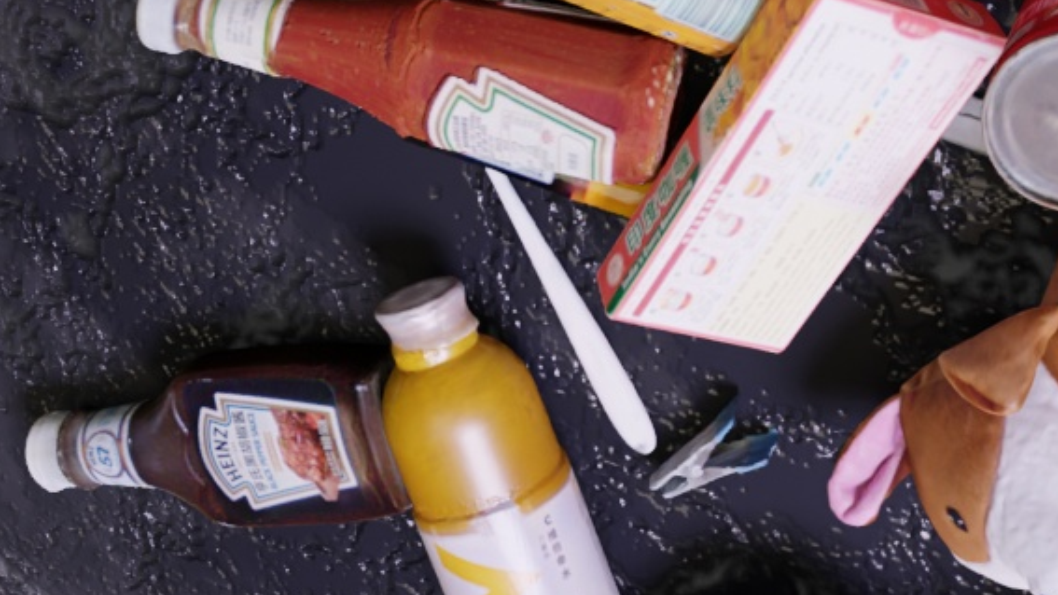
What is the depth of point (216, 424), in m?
0.741
